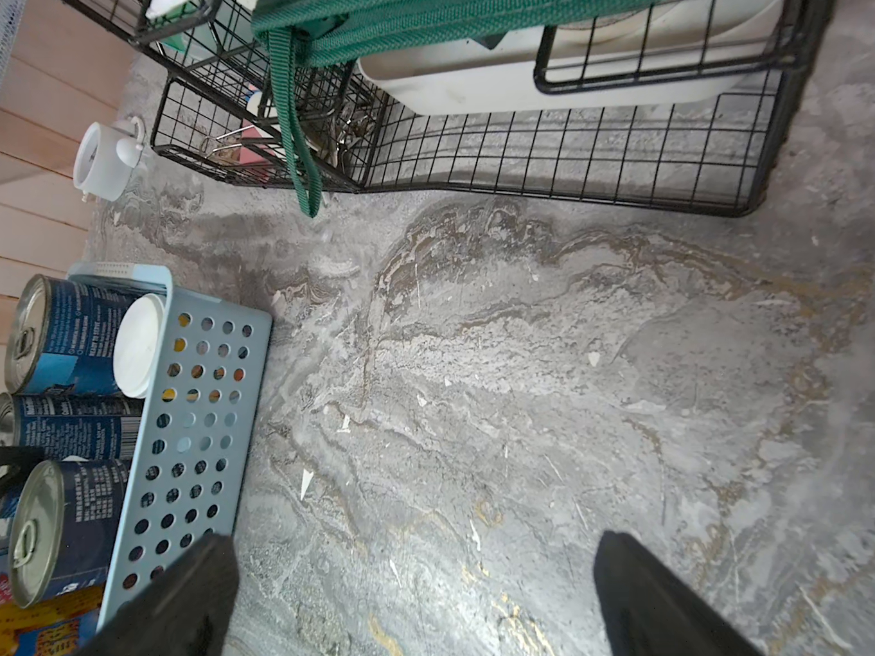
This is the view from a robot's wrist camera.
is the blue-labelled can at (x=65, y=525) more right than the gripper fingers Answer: No.
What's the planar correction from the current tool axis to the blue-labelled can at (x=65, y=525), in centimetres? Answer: Left 20.1 cm, down 12.3 cm.
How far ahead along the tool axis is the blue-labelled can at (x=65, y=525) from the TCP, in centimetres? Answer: 10.3 cm.
